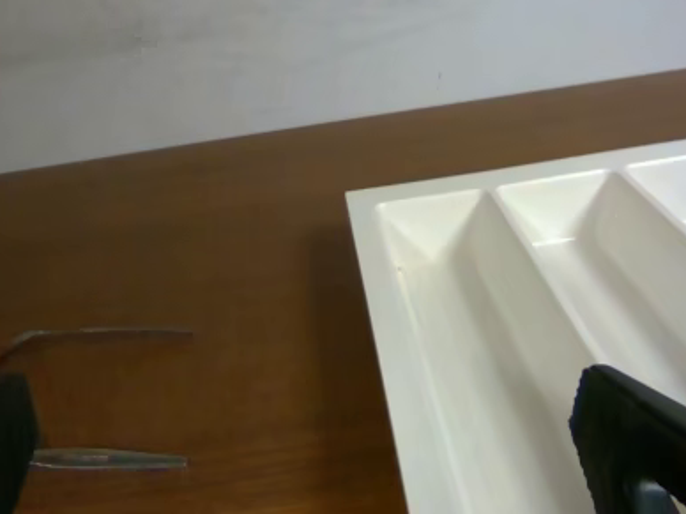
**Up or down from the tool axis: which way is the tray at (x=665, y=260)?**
down

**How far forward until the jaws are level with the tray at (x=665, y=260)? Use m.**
0.196

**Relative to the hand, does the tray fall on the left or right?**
right

